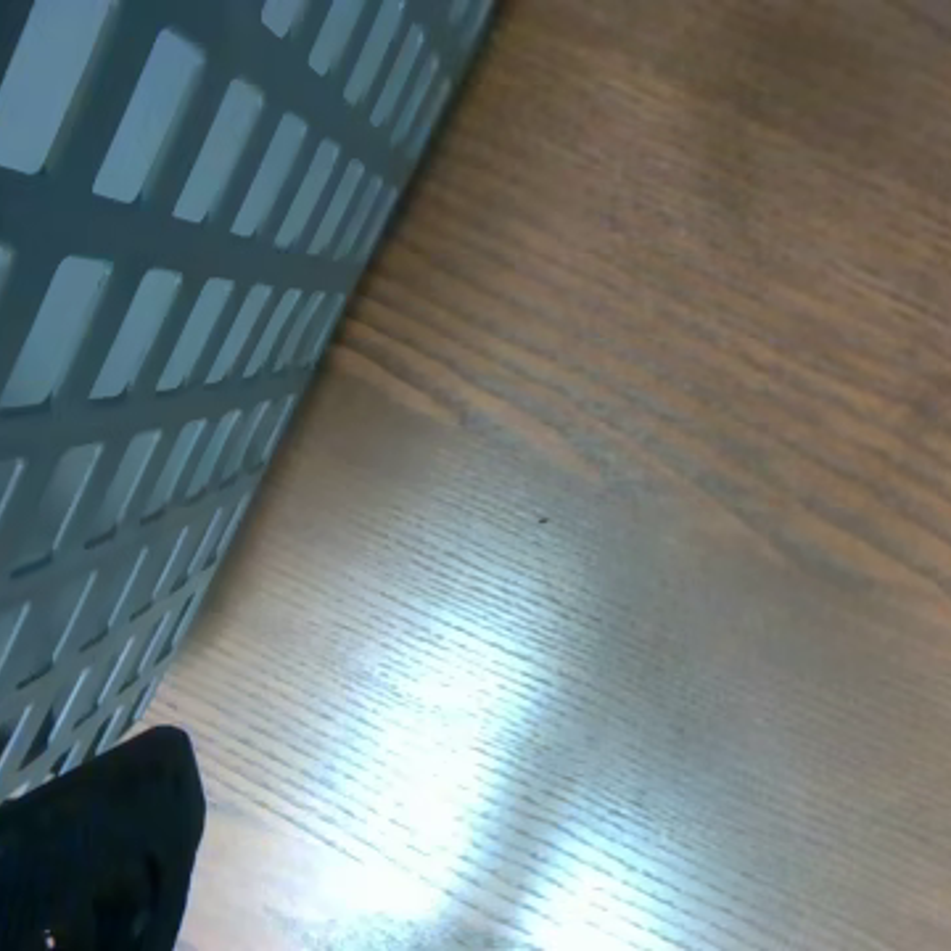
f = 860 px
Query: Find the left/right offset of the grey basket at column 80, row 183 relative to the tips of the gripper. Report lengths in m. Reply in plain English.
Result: The lateral move that lines the hand up with the grey basket at column 80, row 183 is 0.076 m to the left.
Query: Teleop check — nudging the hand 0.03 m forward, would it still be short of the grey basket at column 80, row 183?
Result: Yes
